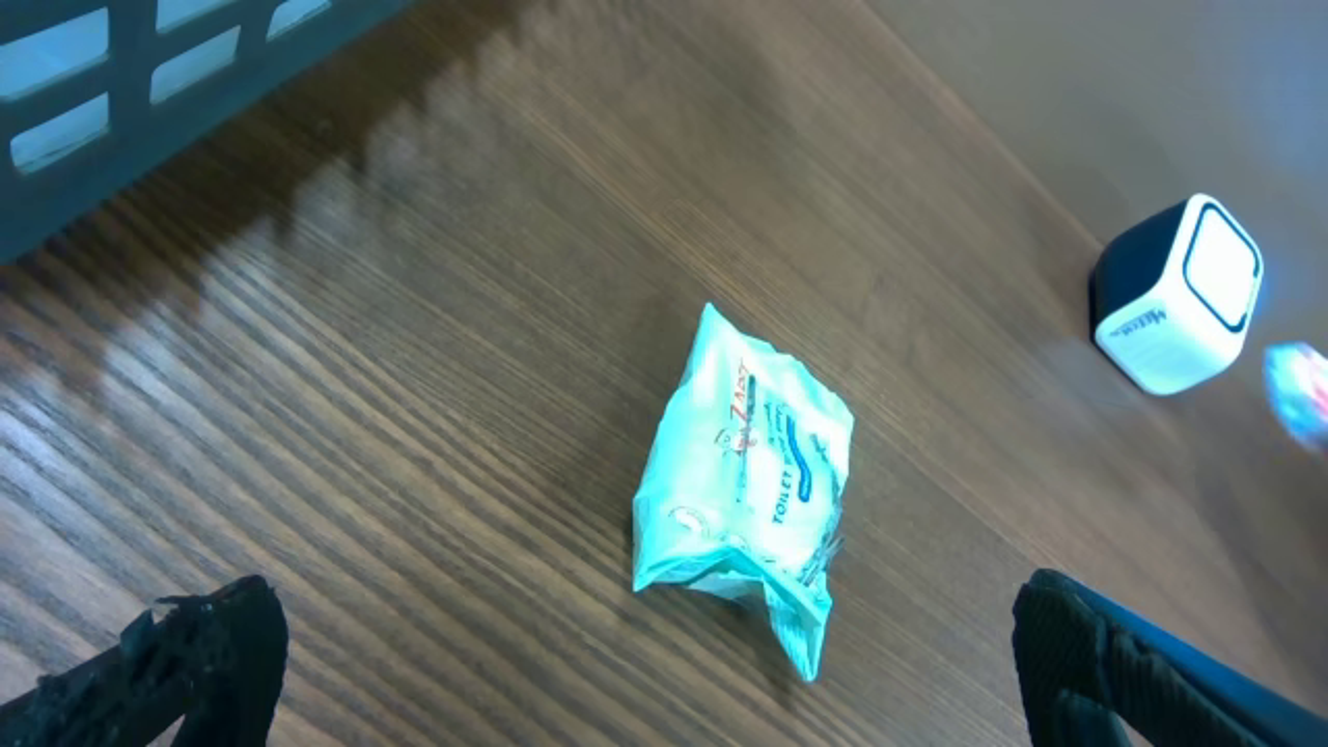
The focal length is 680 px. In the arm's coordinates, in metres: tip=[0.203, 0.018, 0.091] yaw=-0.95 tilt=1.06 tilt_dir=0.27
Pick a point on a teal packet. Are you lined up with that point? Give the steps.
Teal packet: at (735, 505)
Going straight down, the gripper lands at: (443, 672)
Offset right in the picture ≈ 0.074 m
Offset up in the picture ≈ 0.050 m
Picture right, in the arm's axes = (cos(yaw), sin(yaw)) = (cos(-0.95), sin(-0.95)) = (0.582, -0.813)
Picture up, in the arm's axes = (-sin(yaw), cos(yaw)) = (0.813, 0.582)
Move = offset right · picture right + offset up · picture up = 0.074 · (0.582, -0.813) + 0.050 · (0.813, 0.582) = (0.084, -0.031) m
New position = tip + move = (0.203, 0.018) + (0.084, -0.031) = (0.287, -0.013) m
Length of the move = √(0.084² + (-0.031)²) = 0.090 m
Lined up (within 0.02 m)? 0.090 ≥ 0.02, so no
